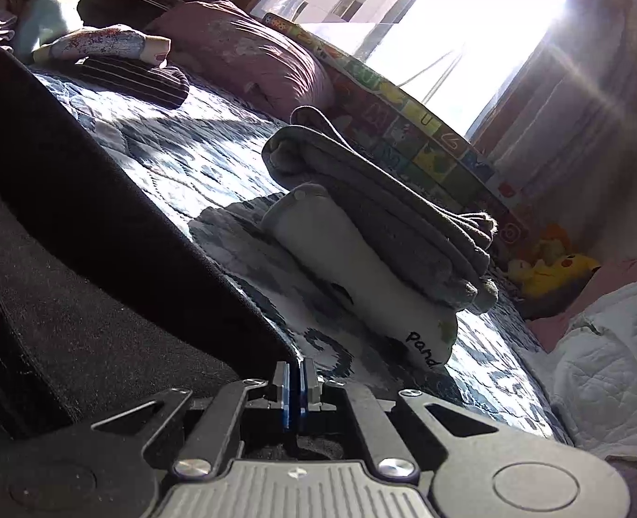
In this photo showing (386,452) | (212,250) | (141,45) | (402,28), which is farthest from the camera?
(402,28)

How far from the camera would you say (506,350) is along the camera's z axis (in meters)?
0.553

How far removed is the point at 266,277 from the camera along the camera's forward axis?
247 mm

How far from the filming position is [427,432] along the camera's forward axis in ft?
0.223

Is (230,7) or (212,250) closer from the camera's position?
(212,250)

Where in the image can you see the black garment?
(81,231)

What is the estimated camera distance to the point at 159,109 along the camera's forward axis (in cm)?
40.4

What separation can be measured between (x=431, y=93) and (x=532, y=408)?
146.8cm

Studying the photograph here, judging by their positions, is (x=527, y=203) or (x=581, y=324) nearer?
(x=581, y=324)

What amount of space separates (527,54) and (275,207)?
6.021 ft

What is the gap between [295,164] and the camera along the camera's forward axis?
318 mm

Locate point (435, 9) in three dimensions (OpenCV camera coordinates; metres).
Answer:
(0.616, -1.283, 1.358)

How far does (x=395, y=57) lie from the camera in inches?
56.98

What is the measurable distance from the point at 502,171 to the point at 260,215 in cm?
149.4

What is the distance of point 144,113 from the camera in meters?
0.359

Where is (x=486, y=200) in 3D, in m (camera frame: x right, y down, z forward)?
(0.808, -0.288, 1.509)

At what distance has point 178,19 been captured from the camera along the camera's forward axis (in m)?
0.963

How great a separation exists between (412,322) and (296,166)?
17.5 cm
